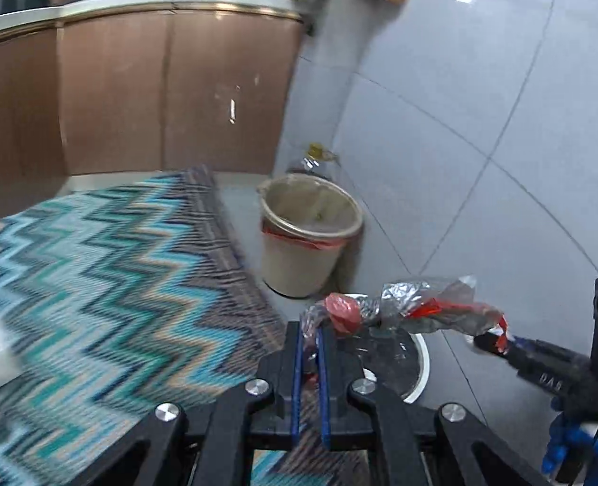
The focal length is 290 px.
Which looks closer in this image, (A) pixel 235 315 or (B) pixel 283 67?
(A) pixel 235 315

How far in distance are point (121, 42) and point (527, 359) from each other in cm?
121.2

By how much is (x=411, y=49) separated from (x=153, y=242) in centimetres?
66.6

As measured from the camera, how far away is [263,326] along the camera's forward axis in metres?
0.235

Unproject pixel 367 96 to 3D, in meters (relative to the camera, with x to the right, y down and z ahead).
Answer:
(0.190, -0.421, 0.742)

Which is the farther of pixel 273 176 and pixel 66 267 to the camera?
pixel 273 176

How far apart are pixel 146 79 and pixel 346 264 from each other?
3.073ft

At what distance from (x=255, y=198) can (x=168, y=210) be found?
0.864 m

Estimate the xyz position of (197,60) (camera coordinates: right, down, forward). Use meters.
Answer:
(-0.352, -0.625, 0.810)

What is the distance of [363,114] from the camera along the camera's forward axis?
76.9 centimetres

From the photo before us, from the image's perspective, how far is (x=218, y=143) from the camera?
105.9cm

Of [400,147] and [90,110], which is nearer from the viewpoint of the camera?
[400,147]

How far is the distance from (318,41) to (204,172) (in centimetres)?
65.1

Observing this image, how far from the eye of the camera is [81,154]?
897mm

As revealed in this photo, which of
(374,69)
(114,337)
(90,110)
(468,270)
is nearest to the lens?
(114,337)

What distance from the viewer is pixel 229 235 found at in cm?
30.8

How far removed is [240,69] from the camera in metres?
0.874

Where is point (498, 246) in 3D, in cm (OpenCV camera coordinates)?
(30.8, 0.2, 37.7)

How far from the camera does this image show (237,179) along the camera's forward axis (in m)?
1.185

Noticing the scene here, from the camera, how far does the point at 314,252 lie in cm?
71.5

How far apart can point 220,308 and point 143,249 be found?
0.108m

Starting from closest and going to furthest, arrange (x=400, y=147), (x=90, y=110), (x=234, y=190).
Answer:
(x=400, y=147)
(x=90, y=110)
(x=234, y=190)

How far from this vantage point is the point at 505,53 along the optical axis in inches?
12.11
